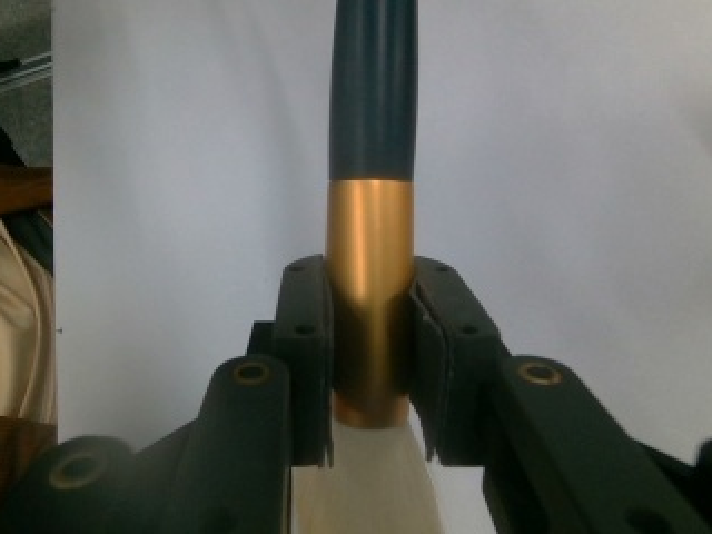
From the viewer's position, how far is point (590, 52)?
237mm

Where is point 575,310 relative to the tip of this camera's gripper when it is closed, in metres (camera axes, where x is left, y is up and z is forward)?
(-0.082, -0.008, 0.077)

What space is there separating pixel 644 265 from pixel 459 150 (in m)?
0.09

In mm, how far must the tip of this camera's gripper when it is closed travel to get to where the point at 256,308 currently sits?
94

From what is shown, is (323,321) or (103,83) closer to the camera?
(323,321)

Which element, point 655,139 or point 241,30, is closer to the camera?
point 655,139

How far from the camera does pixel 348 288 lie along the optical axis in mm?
83

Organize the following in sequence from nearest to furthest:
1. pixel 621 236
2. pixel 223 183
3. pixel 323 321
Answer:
pixel 323 321 < pixel 621 236 < pixel 223 183

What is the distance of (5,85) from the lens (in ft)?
3.33

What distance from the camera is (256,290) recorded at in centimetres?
20.0

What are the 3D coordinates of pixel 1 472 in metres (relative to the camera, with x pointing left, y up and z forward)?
(0.166, -0.096, 0.212)

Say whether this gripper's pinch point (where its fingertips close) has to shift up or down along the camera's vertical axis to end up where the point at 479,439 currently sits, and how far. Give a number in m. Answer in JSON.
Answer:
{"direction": "down", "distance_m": 0.019}

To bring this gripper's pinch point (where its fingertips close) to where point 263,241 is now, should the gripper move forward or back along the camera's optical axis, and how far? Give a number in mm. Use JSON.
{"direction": "forward", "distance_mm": 96}

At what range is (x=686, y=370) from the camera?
179 mm

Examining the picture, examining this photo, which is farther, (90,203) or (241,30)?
(241,30)

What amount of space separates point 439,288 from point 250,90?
0.19m

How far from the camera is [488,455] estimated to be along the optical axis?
0.243ft

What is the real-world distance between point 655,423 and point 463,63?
17.5 centimetres

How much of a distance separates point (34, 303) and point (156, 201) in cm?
12.1

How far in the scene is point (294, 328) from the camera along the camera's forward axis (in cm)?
7.5

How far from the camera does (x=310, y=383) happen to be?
73 mm

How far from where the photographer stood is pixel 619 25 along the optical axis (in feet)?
0.80

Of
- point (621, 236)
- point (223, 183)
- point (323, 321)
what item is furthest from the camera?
point (223, 183)

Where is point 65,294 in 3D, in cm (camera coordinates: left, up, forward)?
(12.8, -1.2, 20.3)

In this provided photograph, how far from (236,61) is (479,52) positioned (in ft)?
0.41

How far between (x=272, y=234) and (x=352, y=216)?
13.6 centimetres

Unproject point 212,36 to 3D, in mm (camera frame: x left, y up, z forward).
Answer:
(79, 126, 258)
